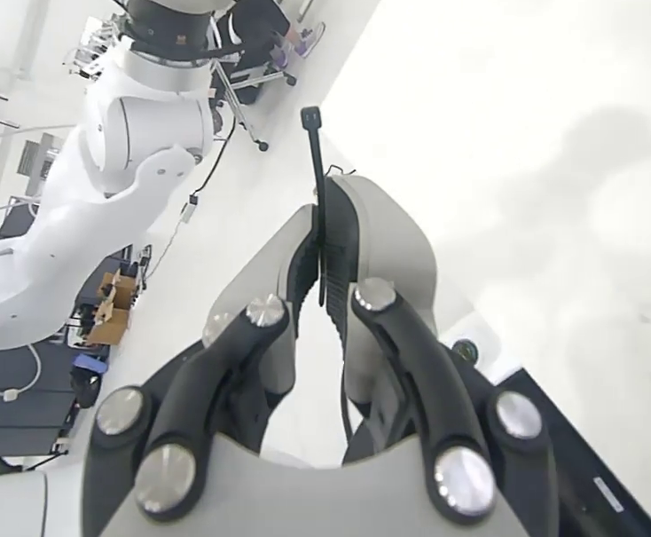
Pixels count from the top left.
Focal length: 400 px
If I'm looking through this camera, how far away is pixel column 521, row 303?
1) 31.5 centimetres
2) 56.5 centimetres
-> 1)
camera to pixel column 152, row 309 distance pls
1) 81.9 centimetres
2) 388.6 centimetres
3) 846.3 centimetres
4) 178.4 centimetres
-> 2)
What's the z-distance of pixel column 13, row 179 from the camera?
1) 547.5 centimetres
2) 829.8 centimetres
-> 1)
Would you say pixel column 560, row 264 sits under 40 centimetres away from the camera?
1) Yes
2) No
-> 1)
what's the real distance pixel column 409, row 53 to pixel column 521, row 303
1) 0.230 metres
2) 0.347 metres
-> 2)
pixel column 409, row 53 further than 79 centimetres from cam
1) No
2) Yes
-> 1)
